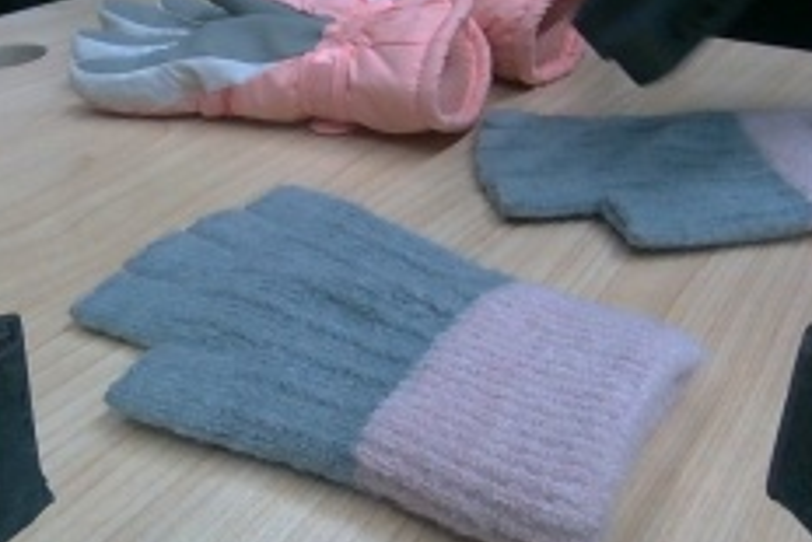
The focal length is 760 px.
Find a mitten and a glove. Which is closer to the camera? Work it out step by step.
Mitten: at (379, 68), depth ~ 29.6 cm
Glove: at (355, 358), depth ~ 18.4 cm
Depths: 18.4 < 29.6
Closer: glove
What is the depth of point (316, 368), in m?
0.183
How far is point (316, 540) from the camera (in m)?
0.157
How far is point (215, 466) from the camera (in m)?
0.175
